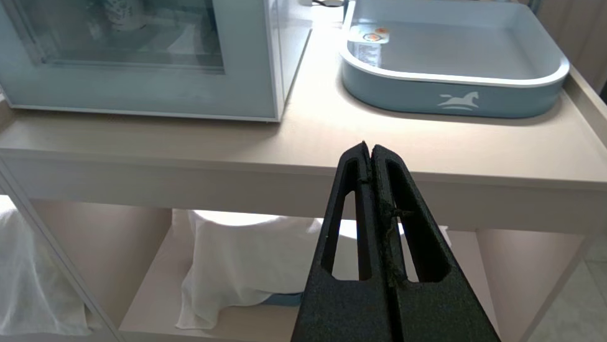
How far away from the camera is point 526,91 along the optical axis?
1.728 ft

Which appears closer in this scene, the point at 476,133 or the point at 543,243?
the point at 476,133

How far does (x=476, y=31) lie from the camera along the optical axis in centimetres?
77.8

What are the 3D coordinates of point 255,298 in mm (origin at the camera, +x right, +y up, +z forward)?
(-100, -269, 856)

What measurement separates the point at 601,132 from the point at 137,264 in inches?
36.40

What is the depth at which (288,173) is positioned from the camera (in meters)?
0.501

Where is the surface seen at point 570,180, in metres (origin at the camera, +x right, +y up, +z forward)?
(0.319, -0.011, 0.454)

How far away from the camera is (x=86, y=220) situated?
761mm

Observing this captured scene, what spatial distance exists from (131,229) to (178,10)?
0.585 m

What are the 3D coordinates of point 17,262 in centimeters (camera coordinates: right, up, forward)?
(-59.0, -19.0, 87.2)

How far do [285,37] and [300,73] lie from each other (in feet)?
0.394

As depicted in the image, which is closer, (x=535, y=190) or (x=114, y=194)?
(x=535, y=190)

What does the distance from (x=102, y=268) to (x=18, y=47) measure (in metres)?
0.454

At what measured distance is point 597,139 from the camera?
1.660 ft

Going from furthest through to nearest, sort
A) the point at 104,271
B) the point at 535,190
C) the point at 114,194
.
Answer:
the point at 104,271, the point at 114,194, the point at 535,190

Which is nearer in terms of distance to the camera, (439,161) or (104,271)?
(439,161)

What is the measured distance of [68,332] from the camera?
88.3 cm

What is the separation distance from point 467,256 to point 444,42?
1.702ft

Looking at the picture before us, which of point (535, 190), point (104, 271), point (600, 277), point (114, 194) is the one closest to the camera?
point (535, 190)

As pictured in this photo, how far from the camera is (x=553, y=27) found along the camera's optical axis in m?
0.979

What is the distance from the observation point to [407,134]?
53.1 centimetres

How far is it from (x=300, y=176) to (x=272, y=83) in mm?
121

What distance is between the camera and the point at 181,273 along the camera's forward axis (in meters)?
0.969
